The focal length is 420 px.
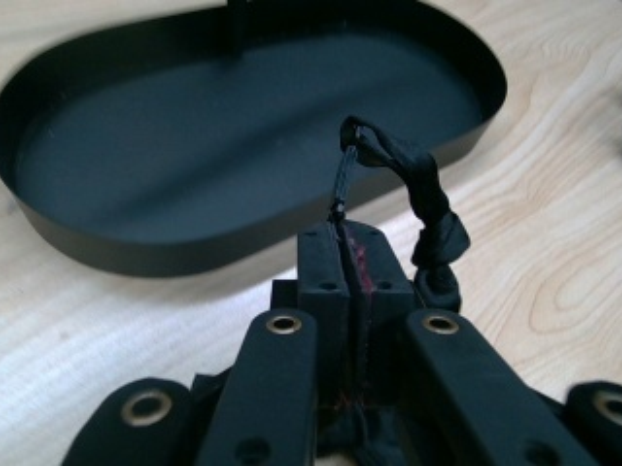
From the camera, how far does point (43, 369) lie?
0.510ft

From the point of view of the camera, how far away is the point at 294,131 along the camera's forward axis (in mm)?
249

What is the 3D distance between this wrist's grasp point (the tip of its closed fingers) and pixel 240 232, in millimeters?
69

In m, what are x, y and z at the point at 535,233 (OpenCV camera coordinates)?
(0.126, 0.001, 0.240)

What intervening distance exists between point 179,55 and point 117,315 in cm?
17.2

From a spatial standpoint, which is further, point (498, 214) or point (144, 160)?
point (498, 214)

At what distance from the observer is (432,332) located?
0.070 metres

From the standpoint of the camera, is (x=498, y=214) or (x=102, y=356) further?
(x=498, y=214)

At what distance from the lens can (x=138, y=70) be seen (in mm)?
252

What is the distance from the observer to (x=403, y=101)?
0.284m

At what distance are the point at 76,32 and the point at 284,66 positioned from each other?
0.454ft

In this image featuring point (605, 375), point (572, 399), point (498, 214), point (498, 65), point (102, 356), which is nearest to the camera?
point (572, 399)

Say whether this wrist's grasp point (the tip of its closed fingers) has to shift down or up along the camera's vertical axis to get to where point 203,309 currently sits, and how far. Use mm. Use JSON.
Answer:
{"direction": "down", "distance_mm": 26}

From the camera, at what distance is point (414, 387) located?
0.070m

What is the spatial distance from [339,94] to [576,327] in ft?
0.619

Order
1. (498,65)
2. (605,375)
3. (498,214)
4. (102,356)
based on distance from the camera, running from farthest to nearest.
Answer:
(498,65) > (498,214) > (605,375) > (102,356)

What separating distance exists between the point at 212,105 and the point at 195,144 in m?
0.034

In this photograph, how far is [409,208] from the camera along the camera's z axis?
0.767 feet

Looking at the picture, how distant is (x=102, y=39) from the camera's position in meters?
0.228

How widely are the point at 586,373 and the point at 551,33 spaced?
1.029 ft

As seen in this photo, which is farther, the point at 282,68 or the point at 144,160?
the point at 282,68

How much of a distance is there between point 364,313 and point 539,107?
0.298m

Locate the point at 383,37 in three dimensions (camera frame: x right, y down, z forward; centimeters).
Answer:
(5.5, -14.8, 32.0)

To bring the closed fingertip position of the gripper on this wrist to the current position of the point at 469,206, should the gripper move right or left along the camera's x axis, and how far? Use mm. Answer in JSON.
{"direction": "right", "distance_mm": 85}

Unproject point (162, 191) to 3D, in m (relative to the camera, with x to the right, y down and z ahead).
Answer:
(-0.075, -0.021, 0.209)

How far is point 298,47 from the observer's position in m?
0.298

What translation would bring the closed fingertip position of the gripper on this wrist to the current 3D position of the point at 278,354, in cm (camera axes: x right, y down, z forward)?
(-1.0, 1.1, -5.0)
